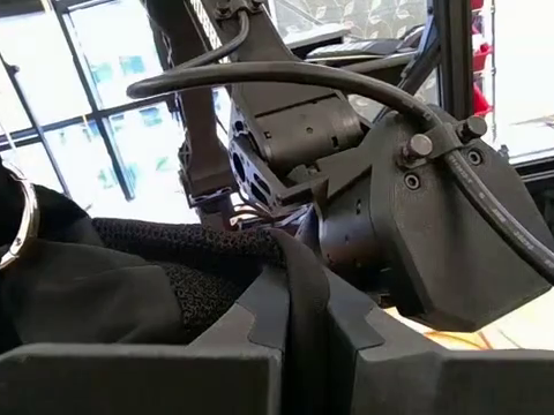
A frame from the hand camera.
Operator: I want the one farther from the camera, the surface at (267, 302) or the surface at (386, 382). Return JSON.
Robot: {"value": "surface at (267, 302)"}
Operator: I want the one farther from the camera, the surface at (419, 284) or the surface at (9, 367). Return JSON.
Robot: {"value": "surface at (419, 284)"}
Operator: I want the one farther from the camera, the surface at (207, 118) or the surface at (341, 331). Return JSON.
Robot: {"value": "surface at (207, 118)"}
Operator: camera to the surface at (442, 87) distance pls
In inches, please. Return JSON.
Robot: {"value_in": 20.1}
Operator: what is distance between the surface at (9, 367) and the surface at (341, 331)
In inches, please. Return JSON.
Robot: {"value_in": 1.9}
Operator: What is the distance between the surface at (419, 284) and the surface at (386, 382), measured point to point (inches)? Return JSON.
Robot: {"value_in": 3.6}
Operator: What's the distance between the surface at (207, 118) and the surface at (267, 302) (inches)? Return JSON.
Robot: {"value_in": 16.2}
